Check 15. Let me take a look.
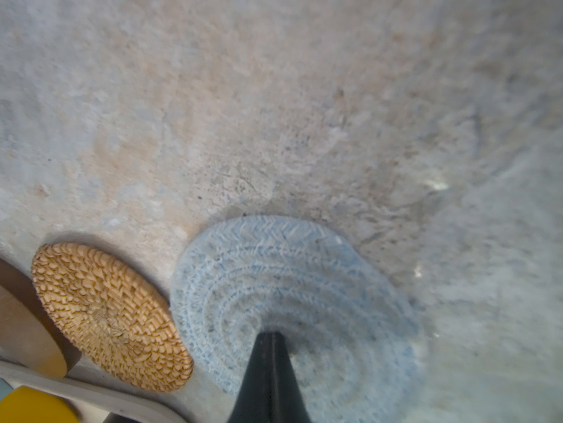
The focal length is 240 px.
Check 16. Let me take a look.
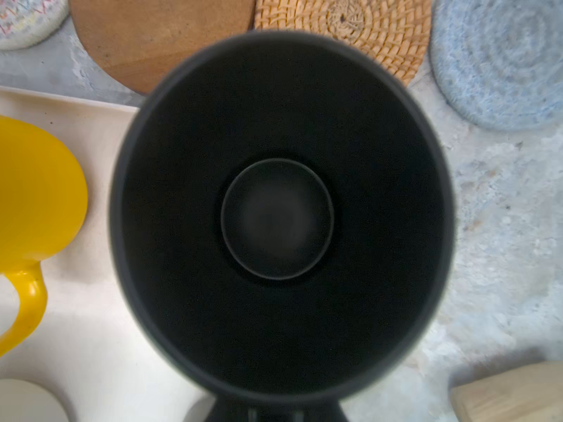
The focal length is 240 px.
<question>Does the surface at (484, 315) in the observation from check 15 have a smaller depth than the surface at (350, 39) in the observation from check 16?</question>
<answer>Yes.</answer>
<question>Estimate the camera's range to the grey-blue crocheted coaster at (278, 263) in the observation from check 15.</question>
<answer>About 8.0 cm.</answer>
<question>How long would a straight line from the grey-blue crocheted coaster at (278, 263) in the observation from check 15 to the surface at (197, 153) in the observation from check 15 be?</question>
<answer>About 4.4 cm.</answer>
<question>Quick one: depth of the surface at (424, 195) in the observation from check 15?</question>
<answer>About 6.4 cm.</answer>
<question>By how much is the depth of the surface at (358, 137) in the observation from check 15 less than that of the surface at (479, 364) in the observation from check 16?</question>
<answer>10.7 cm.</answer>
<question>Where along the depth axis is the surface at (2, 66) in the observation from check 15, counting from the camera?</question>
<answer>About 8.2 cm.</answer>
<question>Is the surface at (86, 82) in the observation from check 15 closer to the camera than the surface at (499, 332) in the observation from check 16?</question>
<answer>Yes.</answer>
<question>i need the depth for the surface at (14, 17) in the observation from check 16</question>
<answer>About 14.0 cm.</answer>
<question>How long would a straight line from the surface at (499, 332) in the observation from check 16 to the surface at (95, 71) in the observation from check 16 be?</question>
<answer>About 31.6 cm.</answer>
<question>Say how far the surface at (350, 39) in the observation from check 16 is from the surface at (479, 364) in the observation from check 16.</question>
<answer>About 22.1 cm.</answer>
